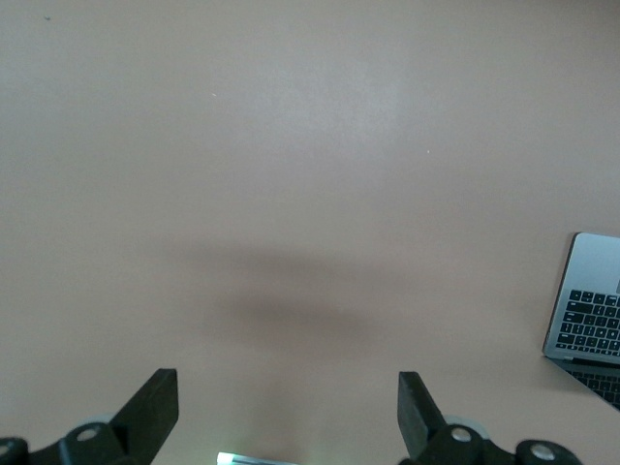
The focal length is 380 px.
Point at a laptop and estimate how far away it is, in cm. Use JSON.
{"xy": [582, 341], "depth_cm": 61.5}
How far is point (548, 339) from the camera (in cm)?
61.5
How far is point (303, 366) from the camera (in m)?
0.63
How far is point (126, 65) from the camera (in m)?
0.54
